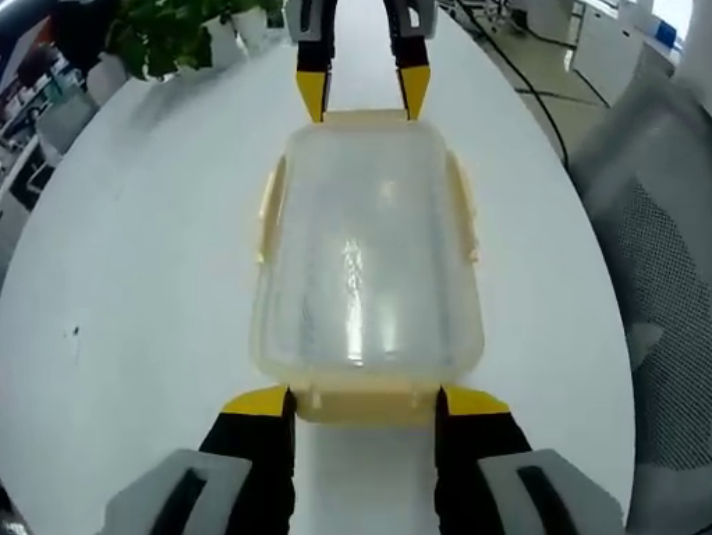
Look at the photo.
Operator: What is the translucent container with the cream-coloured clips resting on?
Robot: A white tabletop
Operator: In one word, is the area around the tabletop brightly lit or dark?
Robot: Bright
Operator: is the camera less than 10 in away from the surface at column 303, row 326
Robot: yes
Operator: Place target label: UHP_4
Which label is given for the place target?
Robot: The place target's label is UHP_4.
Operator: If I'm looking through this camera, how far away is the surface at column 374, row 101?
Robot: 13.4 in
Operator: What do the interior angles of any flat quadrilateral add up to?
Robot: They add up to 360 degrees.
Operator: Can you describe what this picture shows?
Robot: Grippers with yellow tips are positioned at opposite ends of a translucent plastic container on a white table, with a grey mesh chair to the right and green leaves at the top left.
